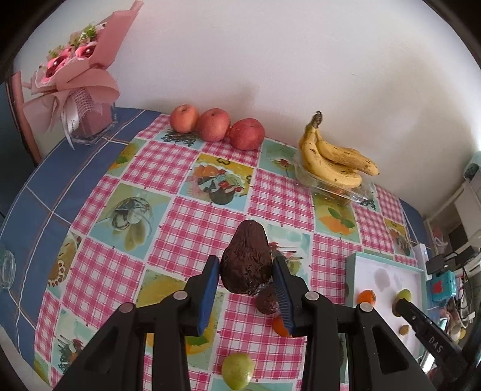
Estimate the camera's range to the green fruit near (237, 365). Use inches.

Approx. 6.0 in.

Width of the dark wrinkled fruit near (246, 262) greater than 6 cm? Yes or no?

No.

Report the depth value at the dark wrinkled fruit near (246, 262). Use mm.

Approx. 111 mm.

